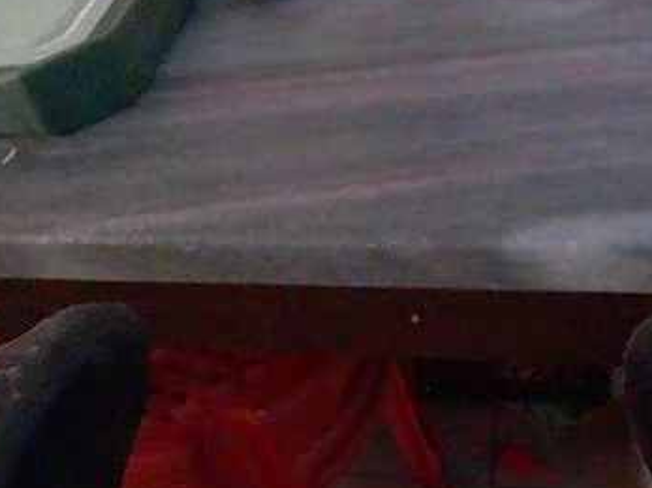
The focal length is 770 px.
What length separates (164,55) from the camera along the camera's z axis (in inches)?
9.94

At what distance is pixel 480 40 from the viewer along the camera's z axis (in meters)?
0.228

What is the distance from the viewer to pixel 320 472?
1.664 ft

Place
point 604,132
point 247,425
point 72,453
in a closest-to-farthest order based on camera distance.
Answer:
point 72,453 → point 604,132 → point 247,425

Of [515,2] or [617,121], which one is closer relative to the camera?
[617,121]

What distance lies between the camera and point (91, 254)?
20.0cm

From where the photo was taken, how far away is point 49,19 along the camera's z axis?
0.768ft

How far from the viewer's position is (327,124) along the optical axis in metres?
0.211

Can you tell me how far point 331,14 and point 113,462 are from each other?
0.194 metres

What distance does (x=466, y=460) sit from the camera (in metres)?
0.897

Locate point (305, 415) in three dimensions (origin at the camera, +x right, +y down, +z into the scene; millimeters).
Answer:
(-12, 106, 466)

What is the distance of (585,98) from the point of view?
20.1cm

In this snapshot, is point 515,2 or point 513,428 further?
point 513,428

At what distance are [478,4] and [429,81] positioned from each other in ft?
0.139

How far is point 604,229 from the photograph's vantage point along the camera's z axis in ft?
0.553

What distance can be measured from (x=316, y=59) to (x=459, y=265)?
90mm

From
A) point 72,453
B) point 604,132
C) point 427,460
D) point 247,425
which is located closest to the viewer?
point 72,453

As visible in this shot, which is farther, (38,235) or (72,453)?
(38,235)

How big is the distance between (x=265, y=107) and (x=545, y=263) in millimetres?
94

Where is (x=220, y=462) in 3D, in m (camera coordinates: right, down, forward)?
(-0.063, 0.132, 0.453)

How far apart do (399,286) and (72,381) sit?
117 millimetres

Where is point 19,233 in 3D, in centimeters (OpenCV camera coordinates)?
(-8.0, -0.2, 20.3)

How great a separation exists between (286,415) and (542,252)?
0.310 m
